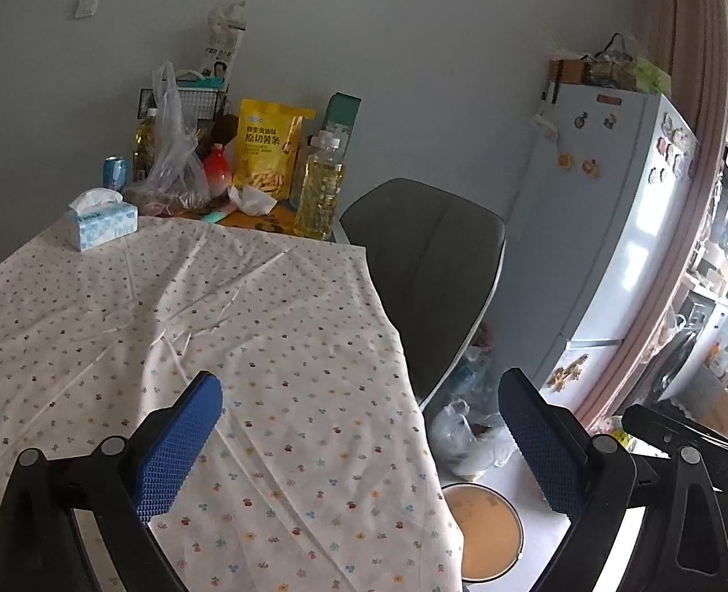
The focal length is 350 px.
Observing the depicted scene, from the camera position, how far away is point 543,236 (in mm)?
1136

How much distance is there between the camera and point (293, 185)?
96.6 cm

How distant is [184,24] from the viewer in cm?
75.0

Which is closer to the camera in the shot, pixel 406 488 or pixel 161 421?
pixel 161 421

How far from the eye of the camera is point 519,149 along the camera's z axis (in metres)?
1.182

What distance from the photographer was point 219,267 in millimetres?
556

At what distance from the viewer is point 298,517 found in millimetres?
244

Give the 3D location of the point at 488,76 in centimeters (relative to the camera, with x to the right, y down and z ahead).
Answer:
(45.8, -78.9, 102.1)

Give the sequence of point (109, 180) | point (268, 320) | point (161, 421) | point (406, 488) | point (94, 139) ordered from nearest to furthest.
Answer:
1. point (161, 421)
2. point (406, 488)
3. point (268, 320)
4. point (109, 180)
5. point (94, 139)

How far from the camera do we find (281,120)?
837 mm

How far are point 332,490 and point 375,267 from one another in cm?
74.3

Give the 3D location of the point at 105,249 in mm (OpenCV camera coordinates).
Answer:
(-463, -76, 492)

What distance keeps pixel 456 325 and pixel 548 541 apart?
37.13 inches

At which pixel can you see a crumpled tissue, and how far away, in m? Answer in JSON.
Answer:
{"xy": [252, 199], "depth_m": 0.856}

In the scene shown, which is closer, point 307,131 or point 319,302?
point 319,302

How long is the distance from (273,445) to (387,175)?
1041 millimetres

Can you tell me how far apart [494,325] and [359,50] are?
1.164 metres

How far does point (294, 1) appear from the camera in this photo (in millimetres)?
790
